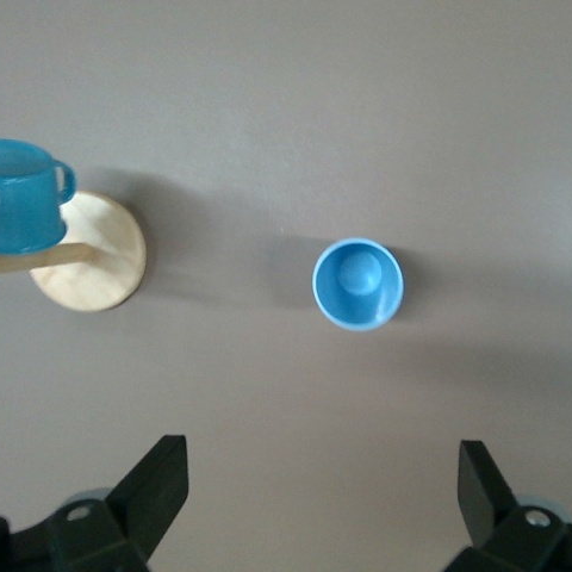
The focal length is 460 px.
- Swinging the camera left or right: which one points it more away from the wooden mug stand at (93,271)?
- Right.
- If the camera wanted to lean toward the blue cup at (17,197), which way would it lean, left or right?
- Left.
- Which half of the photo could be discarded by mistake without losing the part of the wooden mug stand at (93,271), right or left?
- Right.
